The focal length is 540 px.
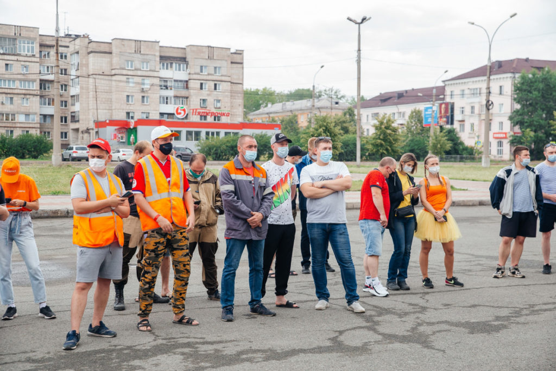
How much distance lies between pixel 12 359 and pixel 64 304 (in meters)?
1.98

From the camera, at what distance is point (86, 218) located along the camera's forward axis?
5.11 m

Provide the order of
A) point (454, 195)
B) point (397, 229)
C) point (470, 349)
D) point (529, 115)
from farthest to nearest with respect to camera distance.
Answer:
point (529, 115), point (454, 195), point (397, 229), point (470, 349)

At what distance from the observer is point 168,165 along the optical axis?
5.64 meters

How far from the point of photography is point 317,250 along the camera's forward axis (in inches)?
258

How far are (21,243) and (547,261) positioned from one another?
7678 mm

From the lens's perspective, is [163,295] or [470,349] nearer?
[470,349]

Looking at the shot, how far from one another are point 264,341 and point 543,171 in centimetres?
607

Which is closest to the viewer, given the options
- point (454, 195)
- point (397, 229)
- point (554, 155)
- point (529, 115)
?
point (397, 229)

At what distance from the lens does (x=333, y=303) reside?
6766 millimetres

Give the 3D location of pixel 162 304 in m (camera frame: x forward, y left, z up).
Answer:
(6.71, 1.44, -1.48)

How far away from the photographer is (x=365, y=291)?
736 centimetres

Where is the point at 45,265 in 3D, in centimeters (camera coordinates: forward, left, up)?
(907, 390, -135)

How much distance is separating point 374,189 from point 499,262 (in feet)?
8.91

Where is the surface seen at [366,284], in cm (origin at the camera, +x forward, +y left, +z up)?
(743, -122, -136)

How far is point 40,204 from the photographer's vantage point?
16.4m

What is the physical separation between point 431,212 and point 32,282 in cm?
522

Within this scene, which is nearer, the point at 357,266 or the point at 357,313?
the point at 357,313

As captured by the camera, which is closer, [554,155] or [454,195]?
[554,155]

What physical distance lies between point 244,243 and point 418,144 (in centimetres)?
7135

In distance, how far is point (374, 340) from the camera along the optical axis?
5250mm

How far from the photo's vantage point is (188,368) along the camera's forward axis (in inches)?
176

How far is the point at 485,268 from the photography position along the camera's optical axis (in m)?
9.05
